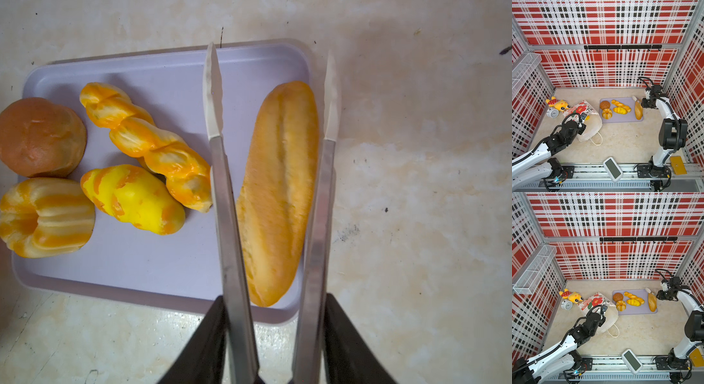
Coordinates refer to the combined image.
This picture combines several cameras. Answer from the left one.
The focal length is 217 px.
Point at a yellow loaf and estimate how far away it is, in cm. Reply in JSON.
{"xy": [133, 198], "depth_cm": 21.8}
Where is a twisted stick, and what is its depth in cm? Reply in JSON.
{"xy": [145, 141], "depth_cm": 22.7}
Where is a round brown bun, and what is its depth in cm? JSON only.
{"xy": [38, 136], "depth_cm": 23.8}
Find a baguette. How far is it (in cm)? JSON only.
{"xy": [280, 192], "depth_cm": 17.8}
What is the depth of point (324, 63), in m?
0.226
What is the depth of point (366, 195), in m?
0.215
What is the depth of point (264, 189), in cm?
17.8
